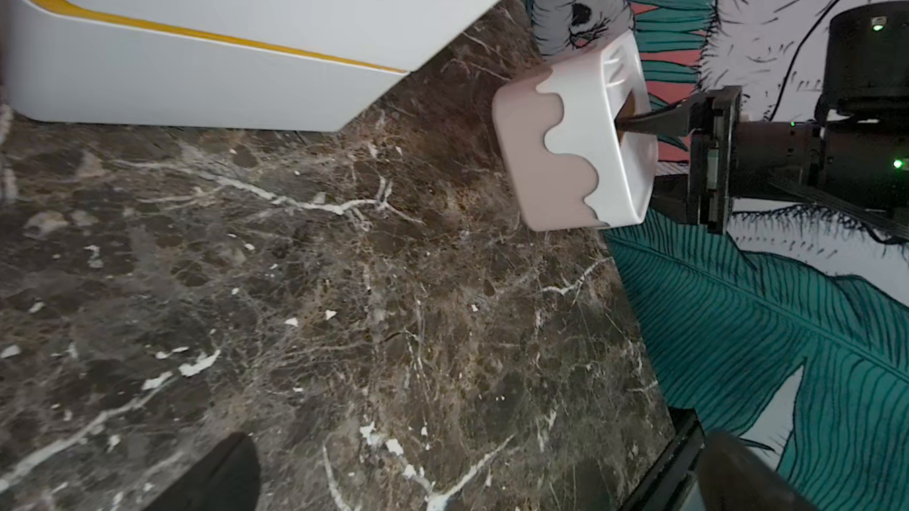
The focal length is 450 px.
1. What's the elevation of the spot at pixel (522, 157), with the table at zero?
about 0.119 m
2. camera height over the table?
about 0.296 m
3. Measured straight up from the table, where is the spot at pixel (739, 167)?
about 0.234 m
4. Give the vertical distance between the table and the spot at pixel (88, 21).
about 0.092 m
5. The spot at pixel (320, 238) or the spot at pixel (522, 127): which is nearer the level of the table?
the spot at pixel (320, 238)
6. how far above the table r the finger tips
about 0.219 m
